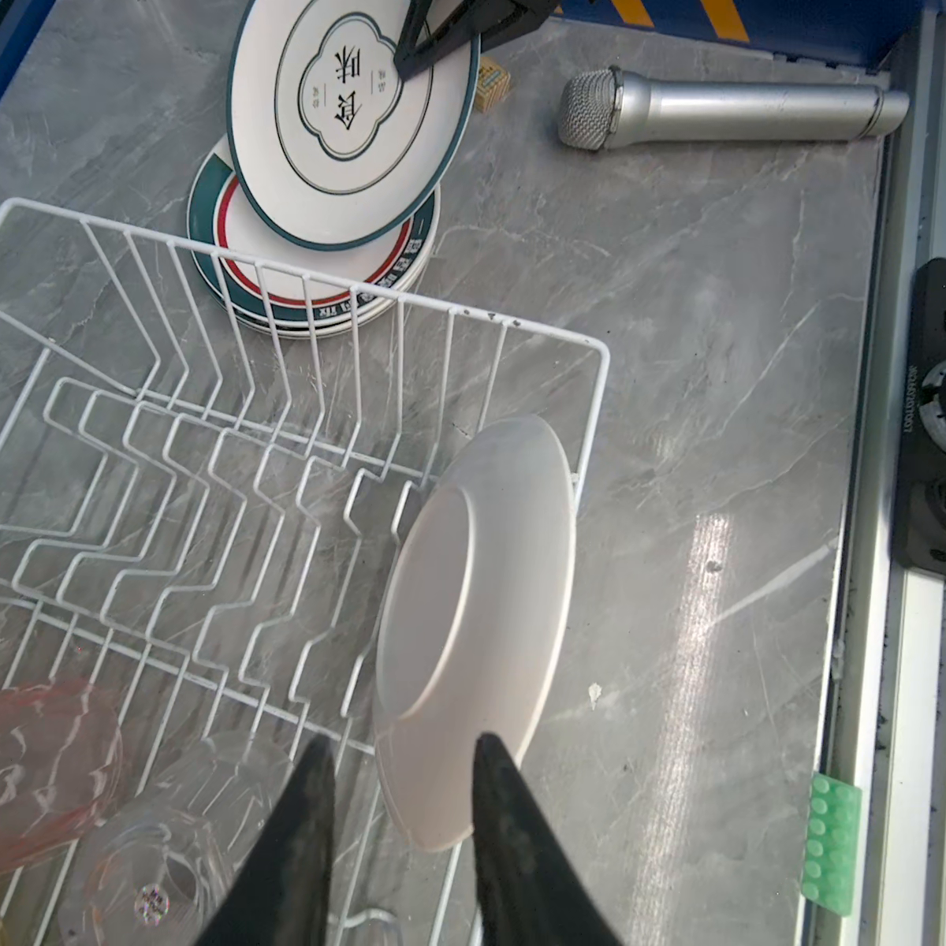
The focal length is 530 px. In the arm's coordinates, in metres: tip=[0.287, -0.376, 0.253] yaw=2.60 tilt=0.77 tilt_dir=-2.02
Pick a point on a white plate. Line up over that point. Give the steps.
White plate: at (473, 615)
Spot straight below the gripper: (427, 702)
Error right in the picture ≈ 0.018 m
Error up in the picture ≈ 0.028 m
Picture right, in the arm's axes = (cos(yaw), sin(yaw)) = (cos(2.60), sin(2.60)) = (-0.857, 0.516)
Picture up, in the arm's axes = (-sin(yaw), cos(yaw)) = (-0.516, -0.857)
Move = error right × picture right + error up × picture up = 0.018 × (-0.857, 0.516) + 0.028 × (-0.516, -0.857) = (-0.030, -0.015) m
Goal = tip + move = (0.287, -0.376) + (-0.030, -0.015) = (0.257, -0.391) m
Length of the move = √((-0.030)² + (-0.015)²) = 0.034 m
Lined up before the move (within 0.02 m)? 0.034 ≥ 0.02, so no
